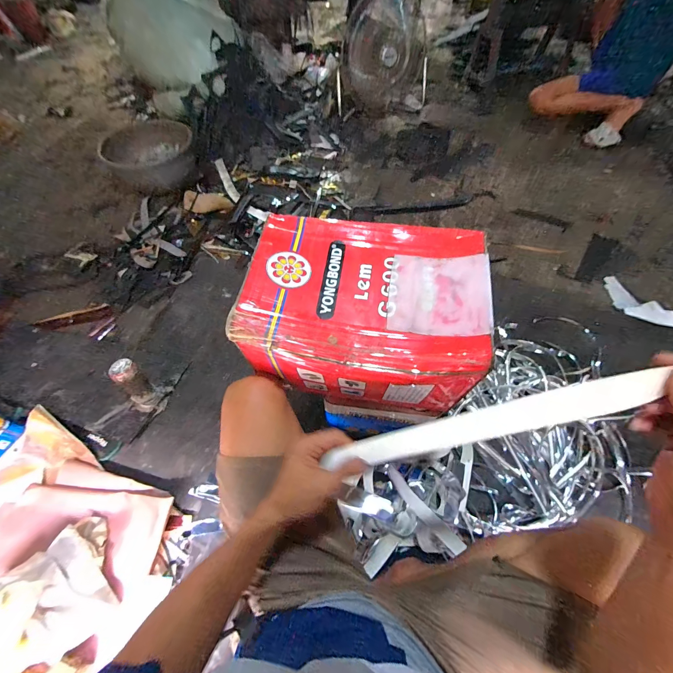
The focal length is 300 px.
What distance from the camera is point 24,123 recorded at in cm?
157.1

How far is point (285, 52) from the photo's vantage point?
67.85 inches

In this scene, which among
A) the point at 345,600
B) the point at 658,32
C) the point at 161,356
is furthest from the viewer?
the point at 658,32

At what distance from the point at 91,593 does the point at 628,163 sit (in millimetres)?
2198

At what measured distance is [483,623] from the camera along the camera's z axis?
0.422 meters

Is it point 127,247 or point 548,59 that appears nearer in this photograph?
point 127,247

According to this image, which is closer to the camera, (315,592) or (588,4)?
(315,592)

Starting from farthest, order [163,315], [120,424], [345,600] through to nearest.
[163,315] > [120,424] > [345,600]

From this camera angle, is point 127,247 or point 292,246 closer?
point 292,246

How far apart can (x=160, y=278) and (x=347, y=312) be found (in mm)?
898

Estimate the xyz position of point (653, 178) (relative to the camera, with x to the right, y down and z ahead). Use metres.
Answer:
(1.296, -0.648, 1.239)

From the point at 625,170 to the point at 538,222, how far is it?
0.547 meters

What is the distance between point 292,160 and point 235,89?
0.496 metres

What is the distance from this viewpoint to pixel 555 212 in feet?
3.968

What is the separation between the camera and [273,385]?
0.490 meters

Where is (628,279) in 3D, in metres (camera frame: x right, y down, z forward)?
(0.939, -0.185, 0.976)

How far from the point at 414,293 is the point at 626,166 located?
1545mm

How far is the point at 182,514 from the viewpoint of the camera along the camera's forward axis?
0.679 m

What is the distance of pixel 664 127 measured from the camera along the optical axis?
4.571 feet

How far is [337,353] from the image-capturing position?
40.8cm

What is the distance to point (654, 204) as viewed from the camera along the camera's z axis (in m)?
1.173

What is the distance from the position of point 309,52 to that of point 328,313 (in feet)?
7.168

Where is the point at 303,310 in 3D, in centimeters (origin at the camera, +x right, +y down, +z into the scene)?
(-4.8, -3.8, 42.9)
